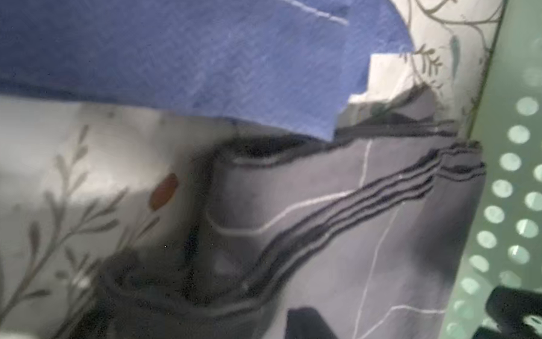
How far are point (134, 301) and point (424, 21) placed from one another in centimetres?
14.9

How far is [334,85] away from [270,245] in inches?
1.65

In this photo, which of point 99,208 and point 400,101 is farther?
point 400,101

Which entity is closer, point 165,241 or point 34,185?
point 34,185

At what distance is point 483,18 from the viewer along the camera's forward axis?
0.219m

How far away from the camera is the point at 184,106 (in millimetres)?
76

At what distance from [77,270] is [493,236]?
23.8 centimetres

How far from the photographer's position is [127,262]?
97mm

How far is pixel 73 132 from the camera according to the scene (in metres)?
0.074

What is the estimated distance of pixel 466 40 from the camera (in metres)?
0.213

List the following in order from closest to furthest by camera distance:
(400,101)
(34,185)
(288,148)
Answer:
(34,185) → (288,148) → (400,101)

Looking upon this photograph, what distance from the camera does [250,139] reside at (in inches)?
4.44

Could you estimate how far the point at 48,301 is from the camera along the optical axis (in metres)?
0.084

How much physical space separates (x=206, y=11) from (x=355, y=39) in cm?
5.0

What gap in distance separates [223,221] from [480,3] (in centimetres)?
18.2

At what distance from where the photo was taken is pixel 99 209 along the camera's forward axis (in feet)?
0.278

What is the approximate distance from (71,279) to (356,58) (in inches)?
3.45

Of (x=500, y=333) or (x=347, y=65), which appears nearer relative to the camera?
(x=347, y=65)

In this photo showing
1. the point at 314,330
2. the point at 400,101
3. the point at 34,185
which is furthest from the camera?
the point at 400,101

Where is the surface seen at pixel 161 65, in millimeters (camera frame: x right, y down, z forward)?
(-20, -17, 69)

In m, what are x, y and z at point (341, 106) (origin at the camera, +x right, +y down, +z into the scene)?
(0.017, -0.016, 0.110)

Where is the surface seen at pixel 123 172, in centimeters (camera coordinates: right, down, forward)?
(-3.3, 0.1, 8.6)

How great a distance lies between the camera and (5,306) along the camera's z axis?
0.076 metres
